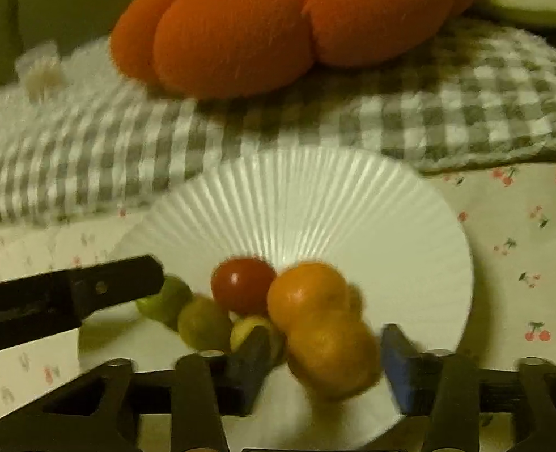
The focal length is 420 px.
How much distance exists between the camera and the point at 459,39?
0.34 meters

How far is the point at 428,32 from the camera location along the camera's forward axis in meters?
0.27

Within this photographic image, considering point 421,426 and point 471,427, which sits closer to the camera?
point 471,427

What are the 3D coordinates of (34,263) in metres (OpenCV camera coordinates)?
(-0.232, 0.034, 0.354)

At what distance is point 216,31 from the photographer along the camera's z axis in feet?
0.90

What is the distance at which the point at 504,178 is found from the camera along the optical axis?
24.1cm

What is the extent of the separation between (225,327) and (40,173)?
302 millimetres

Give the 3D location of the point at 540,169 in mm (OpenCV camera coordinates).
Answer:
(167, -37, 232)

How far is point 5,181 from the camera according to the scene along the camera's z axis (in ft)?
1.33

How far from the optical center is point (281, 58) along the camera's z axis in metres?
0.28

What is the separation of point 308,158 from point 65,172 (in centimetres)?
24.9

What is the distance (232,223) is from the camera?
0.28 meters

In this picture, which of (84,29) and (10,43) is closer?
(84,29)

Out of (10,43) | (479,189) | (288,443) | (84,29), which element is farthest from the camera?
(10,43)

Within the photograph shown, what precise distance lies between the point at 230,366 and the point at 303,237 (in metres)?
0.16

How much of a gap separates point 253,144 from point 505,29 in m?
0.29

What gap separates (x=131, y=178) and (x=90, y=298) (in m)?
0.16

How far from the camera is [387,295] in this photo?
20.2 centimetres

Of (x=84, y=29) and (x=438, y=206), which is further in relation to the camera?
(x=84, y=29)

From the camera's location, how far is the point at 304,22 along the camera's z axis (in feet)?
0.88

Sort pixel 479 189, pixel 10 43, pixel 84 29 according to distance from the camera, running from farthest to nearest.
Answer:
pixel 10 43 > pixel 84 29 > pixel 479 189

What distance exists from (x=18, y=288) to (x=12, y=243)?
25.8 cm

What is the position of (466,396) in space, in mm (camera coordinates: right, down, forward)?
(36, 33, 72)
